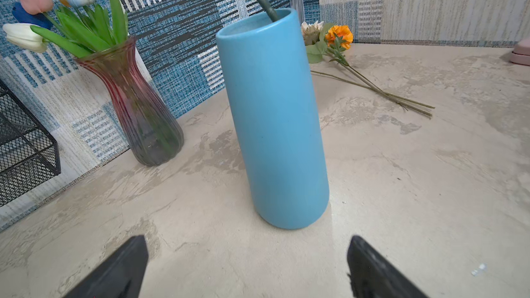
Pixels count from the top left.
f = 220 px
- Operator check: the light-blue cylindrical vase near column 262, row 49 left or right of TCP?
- right
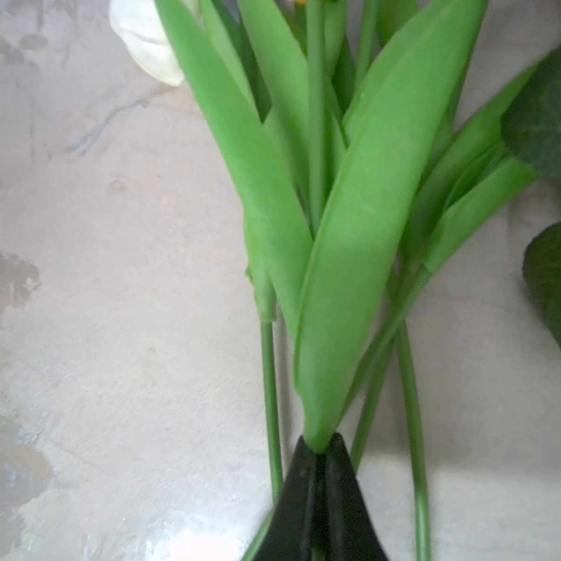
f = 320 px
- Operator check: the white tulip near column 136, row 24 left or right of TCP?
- left
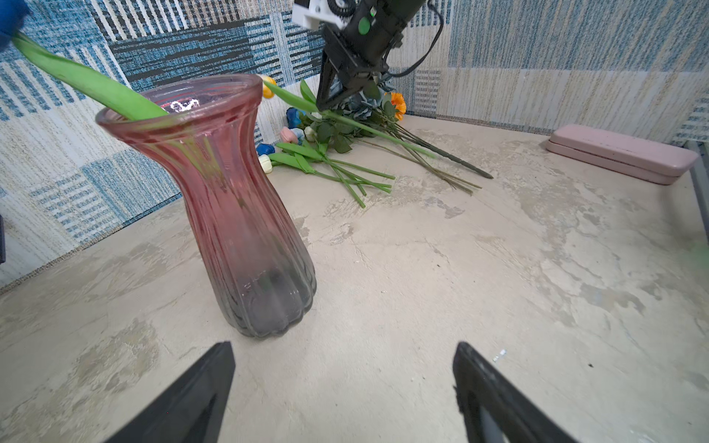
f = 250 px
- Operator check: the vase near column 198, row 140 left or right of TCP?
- left
